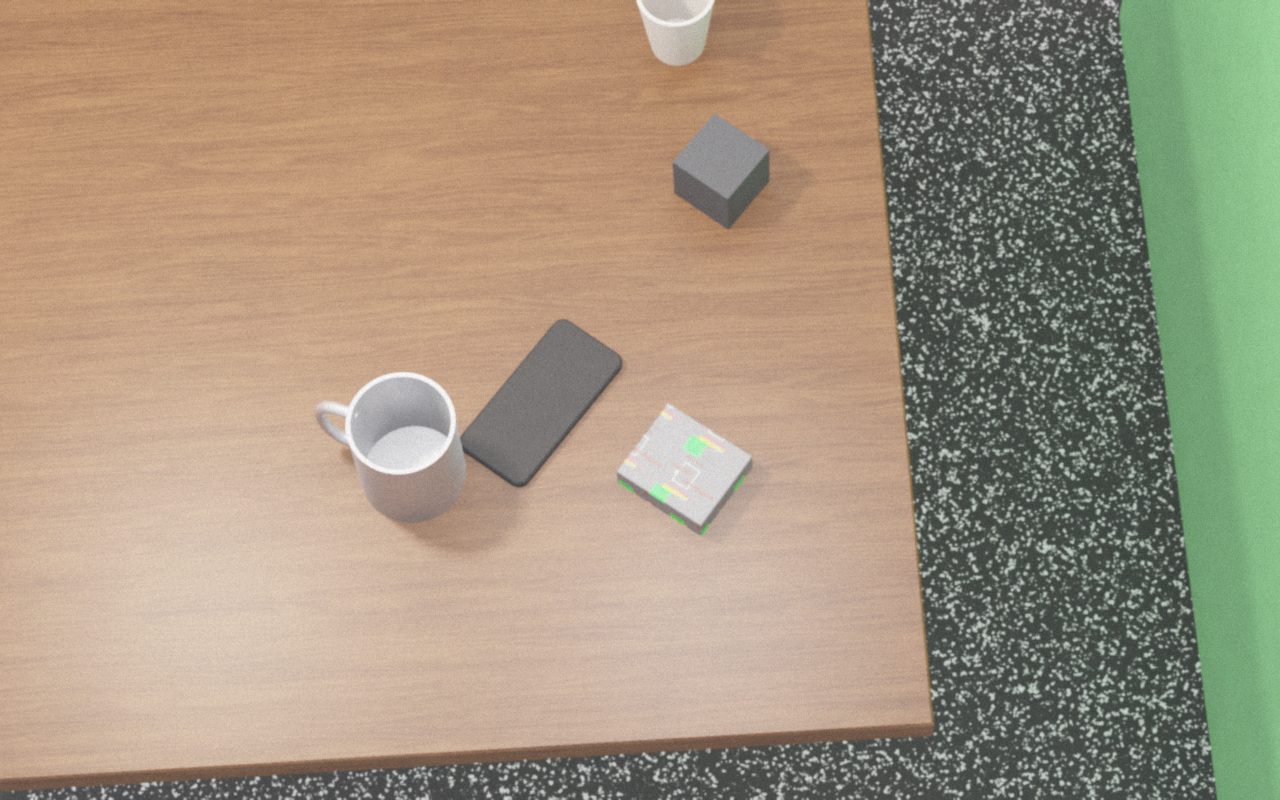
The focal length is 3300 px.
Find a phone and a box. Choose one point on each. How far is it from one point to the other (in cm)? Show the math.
Phone: at (540, 403), depth ≈ 269.9 cm
Box: at (684, 469), depth ≈ 265.4 cm
Gap in the image plane ≈ 12.9 cm
Depth gap = 269.9 - 265.4 = 4.5 cm
Total distance = sqrt(gap in the image plane^2 + depth gap^2) = sqrt(12.9^2 + 4.5^2) = 13.7 cm
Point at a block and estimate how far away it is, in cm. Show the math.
Location: (721, 171)
Opposite edges: (696, 207), (746, 134)
Size in the image = sqrt((746 - 696)^2 + (207 - 134)^2) = 88 px
Physical size ≈ 7.5 cm
Depth = focal length * physical size / size in the image = 3300 * 7.5 / 88 = 281.2 cm
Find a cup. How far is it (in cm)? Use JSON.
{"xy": [676, 28], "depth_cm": 275.2}
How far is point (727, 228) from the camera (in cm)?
276.4
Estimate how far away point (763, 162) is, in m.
2.736
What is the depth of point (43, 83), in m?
2.844
